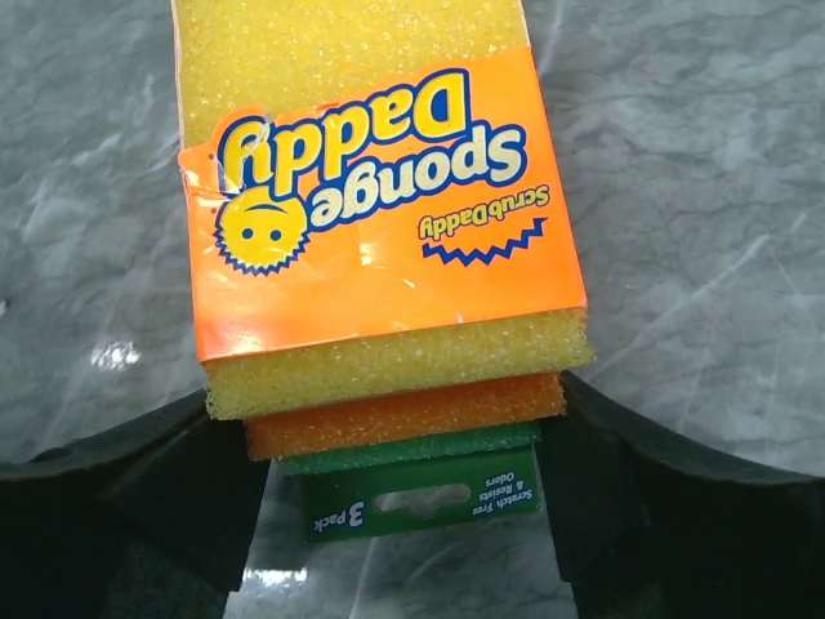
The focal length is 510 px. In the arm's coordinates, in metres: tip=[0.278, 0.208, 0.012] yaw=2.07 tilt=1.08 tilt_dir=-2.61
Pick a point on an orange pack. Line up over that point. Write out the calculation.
Orange pack: pixel (393, 206)
Going straight down, the gripper lands at: (404, 369)
Error right in the image ≈ 0.004 m
Error up in the image ≈ 0.024 m
Image right, in the arm's axes = (cos(yaw), sin(yaw)) = (cos(2.07), sin(2.07)) = (-0.479, 0.878)
Image up, in the arm's axes = (-sin(yaw), cos(yaw)) = (-0.878, -0.479)
Move = error right × image right + error up × image up = 0.004 × (-0.479, 0.878) + 0.024 × (-0.878, -0.479) = (-0.023, -0.008) m
New position = tip + move = (0.278, 0.208) + (-0.023, -0.008) = (0.255, 0.200) m
Distance to move = √((-0.023)² + (-0.008)²) = 0.024 m
Lined up before moving (within 0.02 m)? 0.024 ≥ 0.02, so no
